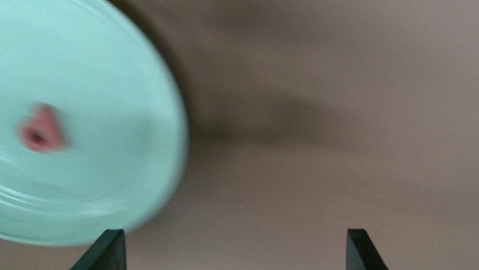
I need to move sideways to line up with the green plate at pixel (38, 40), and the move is 12.7 cm to the left.
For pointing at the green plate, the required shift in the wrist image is up.
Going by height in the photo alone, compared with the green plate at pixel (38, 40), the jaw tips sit lower.
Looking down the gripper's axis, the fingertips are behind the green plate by 7.2 cm.
